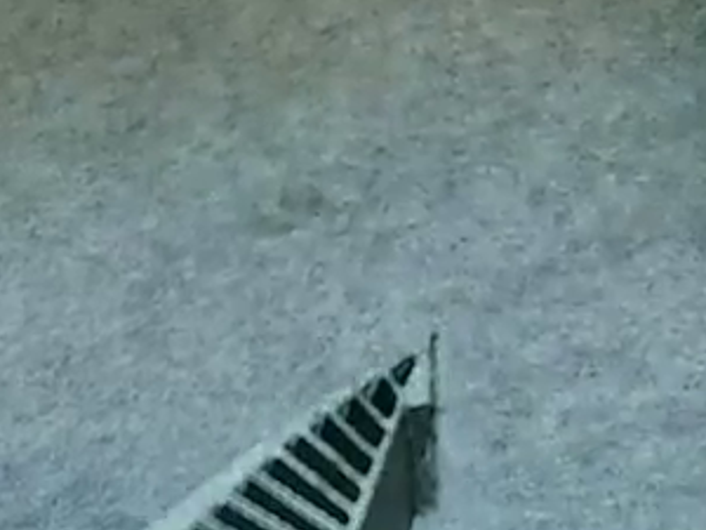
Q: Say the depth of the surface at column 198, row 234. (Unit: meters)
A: 0.32 m
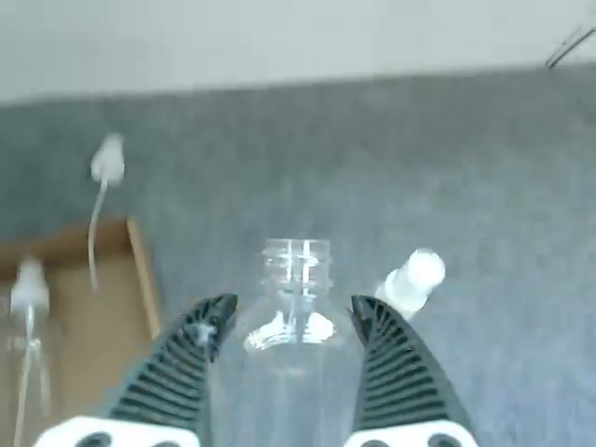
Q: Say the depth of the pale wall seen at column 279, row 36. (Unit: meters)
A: 0.36 m
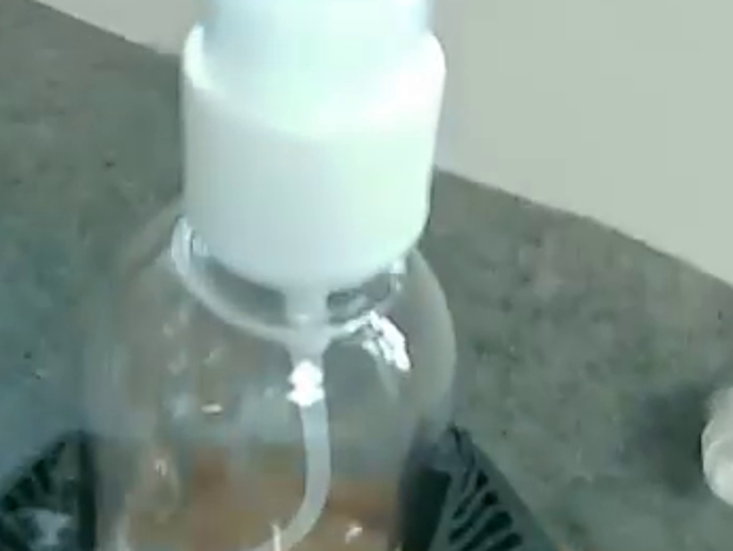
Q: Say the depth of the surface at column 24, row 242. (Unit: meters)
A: 0.29 m
